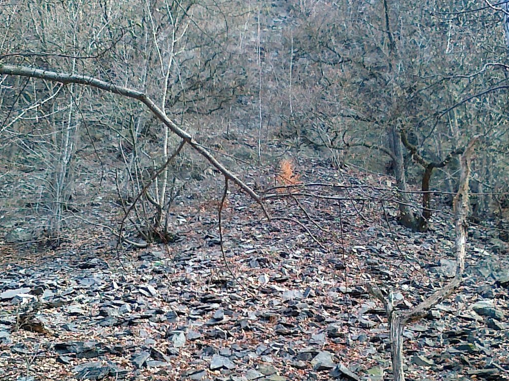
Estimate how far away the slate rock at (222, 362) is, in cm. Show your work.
Endpoints: (209, 366), (235, 365)
True size ≈ 26.9 cm
Apparent size = √((235 - 209)² + (366 - 365)²) = 26 px
Focal length ≈ 640 px
Depth = focal length × true size / apparent size = 640 × 26.9 / 26 = 662.2 cm
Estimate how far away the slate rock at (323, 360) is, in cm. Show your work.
Endpoints: (311, 362), (334, 362)
True size ≈ 25.7 cm
Apparent size = 334 - 311 = 23 px
Depth = focal length × true size / apparent size = 640 × 25.7 / 23 = 715.1 cm
